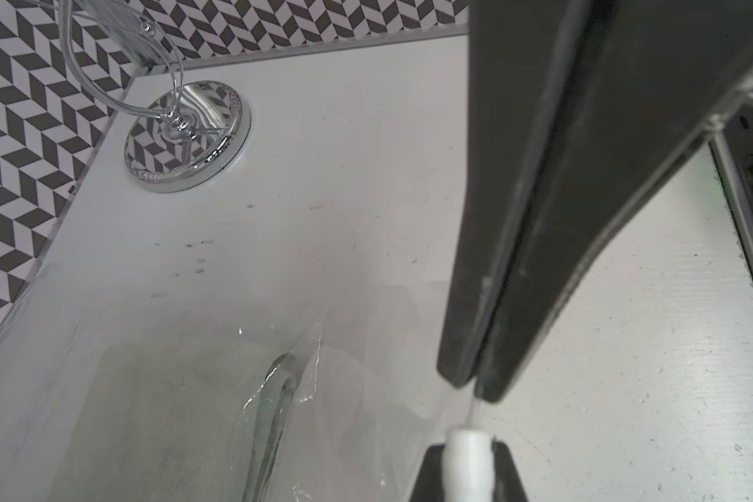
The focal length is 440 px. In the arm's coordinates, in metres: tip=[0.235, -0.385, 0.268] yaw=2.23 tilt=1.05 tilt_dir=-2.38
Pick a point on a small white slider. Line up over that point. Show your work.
Small white slider: pixel (468, 468)
Where the gripper would land: (495, 475)
Offset right in the picture ~ 0.011 m, after correcting for the viewing angle (in raw pixels, the point is left of the landing spot)
Offset up in the picture ~ -0.006 m
Picture right, in the arm's axes = (cos(yaw), sin(yaw)) = (cos(2.23), sin(2.23)) = (-0.612, 0.790)
Picture up, in the arm's axes = (-sin(yaw), cos(yaw)) = (-0.790, -0.612)
Move = offset right * picture right + offset up * picture up = 0.011 * (-0.612, 0.790) + (-0.006) * (-0.790, -0.612) = (-0.002, 0.012) m
Target = tip + move = (0.235, -0.385) + (-0.002, 0.012) = (0.233, -0.373) m
Length of the move = sqrt((-0.002)**2 + 0.012**2) = 0.012 m
Already lined up (within 0.02 m)? 0.012 < 0.02, so yes
